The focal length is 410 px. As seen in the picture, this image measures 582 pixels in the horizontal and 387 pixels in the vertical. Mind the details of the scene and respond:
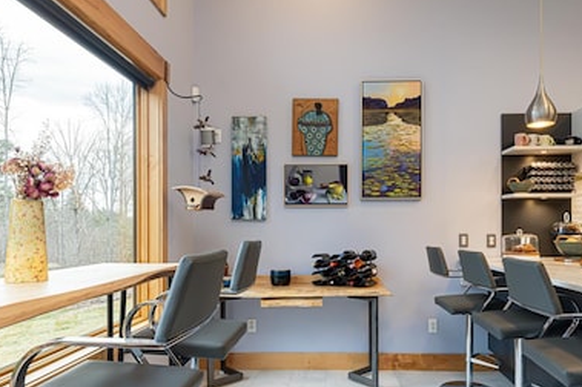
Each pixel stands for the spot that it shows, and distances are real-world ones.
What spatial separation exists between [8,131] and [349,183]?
2380 mm

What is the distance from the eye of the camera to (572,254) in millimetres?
2623

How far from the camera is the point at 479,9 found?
3.57 metres

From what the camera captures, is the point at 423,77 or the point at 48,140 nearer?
the point at 48,140

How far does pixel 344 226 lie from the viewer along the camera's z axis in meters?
3.48

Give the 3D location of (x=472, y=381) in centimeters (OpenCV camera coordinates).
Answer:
(134, 139, 278)

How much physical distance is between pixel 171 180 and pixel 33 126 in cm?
126

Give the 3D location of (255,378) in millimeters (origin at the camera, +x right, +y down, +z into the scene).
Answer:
(-277, 1503, 3184)

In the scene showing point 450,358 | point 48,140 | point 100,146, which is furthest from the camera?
point 450,358

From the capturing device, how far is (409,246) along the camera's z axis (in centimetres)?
342

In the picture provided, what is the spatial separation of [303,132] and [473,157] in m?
1.48

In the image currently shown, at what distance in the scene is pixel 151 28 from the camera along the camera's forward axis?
2969mm

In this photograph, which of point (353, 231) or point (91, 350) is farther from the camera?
point (353, 231)

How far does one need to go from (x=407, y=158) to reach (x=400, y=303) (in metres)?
1.24

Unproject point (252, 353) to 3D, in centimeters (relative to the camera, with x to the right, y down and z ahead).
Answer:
(-32, 139, 342)

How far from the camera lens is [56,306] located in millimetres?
1091

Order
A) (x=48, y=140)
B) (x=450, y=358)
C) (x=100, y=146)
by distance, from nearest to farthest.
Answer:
(x=48, y=140), (x=100, y=146), (x=450, y=358)

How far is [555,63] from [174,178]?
3.32m

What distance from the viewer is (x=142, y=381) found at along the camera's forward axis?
3.99ft

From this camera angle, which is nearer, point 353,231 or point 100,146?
point 100,146

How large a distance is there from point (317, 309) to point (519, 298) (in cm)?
188

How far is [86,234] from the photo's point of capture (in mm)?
2335

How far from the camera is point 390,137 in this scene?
11.4 ft
